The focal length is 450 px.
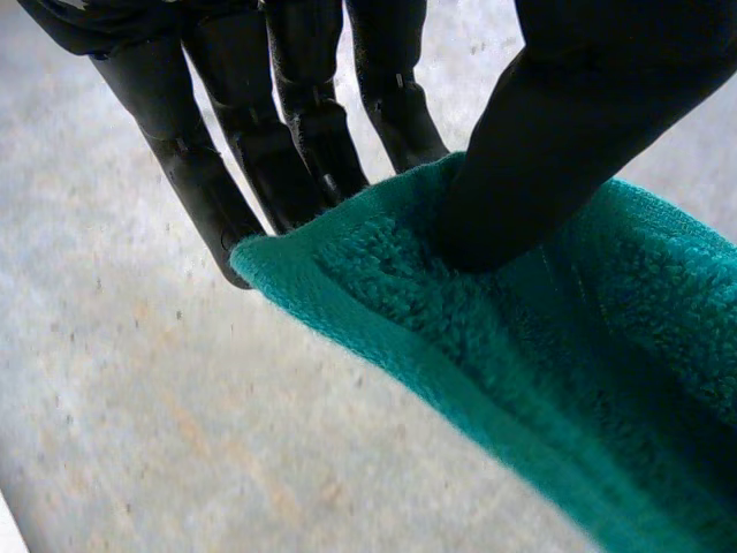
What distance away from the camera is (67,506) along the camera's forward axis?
1.848ft

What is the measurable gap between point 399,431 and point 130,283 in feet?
1.495

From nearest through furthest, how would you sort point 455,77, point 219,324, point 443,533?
point 443,533, point 219,324, point 455,77

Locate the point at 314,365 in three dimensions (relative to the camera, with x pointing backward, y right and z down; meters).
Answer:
(-0.628, -0.076, 0.119)

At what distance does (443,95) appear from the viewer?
850 mm

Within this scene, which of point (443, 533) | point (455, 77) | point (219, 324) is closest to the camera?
point (443, 533)

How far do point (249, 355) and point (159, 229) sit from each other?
0.264 metres

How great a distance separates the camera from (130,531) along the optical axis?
551 mm

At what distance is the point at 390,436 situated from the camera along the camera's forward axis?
590mm

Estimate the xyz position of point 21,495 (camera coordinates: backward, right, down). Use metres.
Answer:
(-0.569, -0.442, 0.274)

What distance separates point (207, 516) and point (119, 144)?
0.626 meters

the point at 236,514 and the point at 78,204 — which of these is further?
the point at 78,204

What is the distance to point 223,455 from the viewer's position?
1.915 feet

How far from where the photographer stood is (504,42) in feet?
2.938

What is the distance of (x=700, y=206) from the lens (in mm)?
737

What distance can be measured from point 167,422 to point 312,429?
0.196 meters

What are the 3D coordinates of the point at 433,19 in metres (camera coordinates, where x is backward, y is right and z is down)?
(-0.925, 0.132, -0.539)

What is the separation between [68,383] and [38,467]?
0.358 ft

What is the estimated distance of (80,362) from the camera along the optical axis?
2.089 ft

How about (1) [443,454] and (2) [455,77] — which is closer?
(1) [443,454]

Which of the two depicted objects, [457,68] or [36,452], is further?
[457,68]

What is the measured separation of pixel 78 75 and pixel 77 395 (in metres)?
0.618

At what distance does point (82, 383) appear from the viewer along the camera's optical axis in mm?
625
